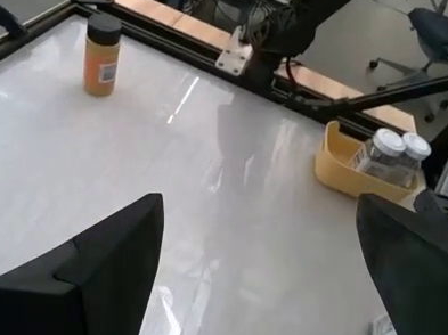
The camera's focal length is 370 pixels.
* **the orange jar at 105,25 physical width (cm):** 4.4
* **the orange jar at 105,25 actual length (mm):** 117
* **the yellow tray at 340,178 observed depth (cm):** 56.4
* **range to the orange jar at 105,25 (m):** 0.500
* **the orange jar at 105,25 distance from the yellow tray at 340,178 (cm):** 40.4
